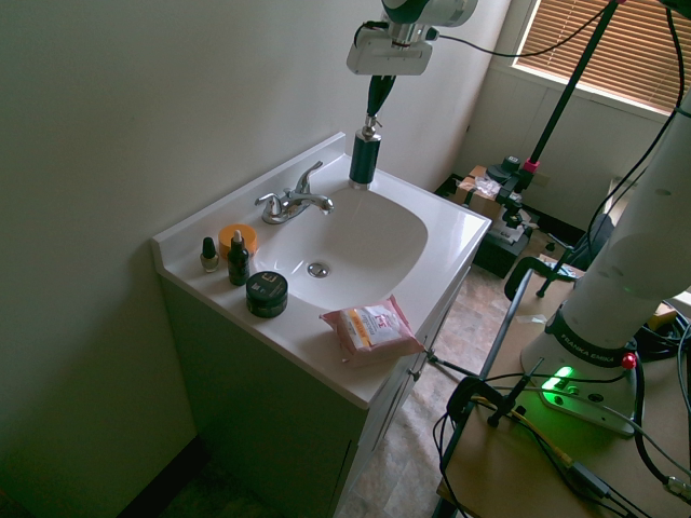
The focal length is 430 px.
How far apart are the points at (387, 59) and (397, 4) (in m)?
0.184
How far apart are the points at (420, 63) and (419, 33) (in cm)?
9.1
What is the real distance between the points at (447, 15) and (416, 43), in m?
0.150
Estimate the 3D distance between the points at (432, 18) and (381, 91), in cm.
22.4
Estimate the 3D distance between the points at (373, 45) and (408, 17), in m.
0.141
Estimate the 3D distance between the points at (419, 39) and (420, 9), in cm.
17.6
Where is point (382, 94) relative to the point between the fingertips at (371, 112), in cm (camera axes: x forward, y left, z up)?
-3.7, -2.1, 2.8
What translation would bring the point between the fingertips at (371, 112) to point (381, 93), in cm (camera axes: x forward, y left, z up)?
-4.1, -1.9, 2.8
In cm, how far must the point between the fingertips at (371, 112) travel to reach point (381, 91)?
5.8
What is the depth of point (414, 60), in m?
0.911
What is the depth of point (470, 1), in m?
0.727
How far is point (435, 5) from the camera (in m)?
0.693
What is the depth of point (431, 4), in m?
0.682
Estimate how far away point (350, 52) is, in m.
0.839
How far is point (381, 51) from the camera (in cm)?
84.8
